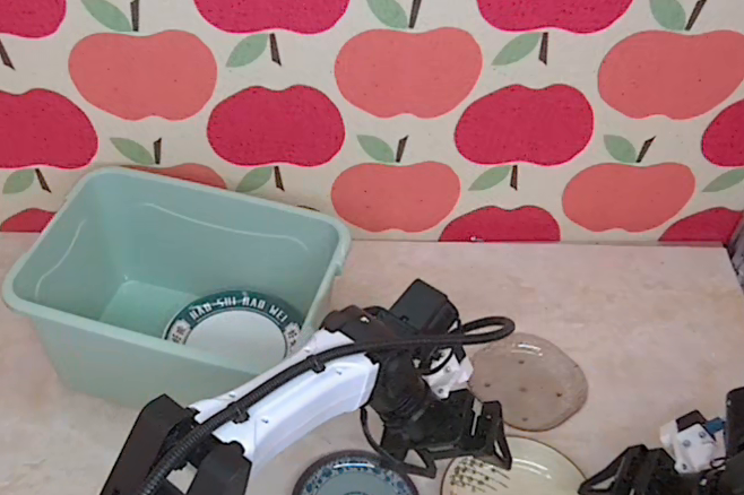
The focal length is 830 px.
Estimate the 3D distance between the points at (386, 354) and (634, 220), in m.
0.702
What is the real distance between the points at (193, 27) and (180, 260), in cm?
29.2
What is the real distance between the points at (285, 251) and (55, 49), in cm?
37.8
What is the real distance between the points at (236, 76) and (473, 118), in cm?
31.9
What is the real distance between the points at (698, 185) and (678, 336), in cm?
23.1
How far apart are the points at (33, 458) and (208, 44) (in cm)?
55.6
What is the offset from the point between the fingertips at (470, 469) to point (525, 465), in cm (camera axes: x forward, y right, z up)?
6.8, 7.9, -0.7
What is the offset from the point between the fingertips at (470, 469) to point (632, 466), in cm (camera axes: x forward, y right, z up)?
-9.1, 14.3, 1.9
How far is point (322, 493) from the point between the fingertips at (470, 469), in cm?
17.6
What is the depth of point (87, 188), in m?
1.049
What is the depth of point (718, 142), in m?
1.136
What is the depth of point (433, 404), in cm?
83.8
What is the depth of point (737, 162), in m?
1.158
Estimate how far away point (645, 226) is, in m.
1.253
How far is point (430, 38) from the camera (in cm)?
103.3
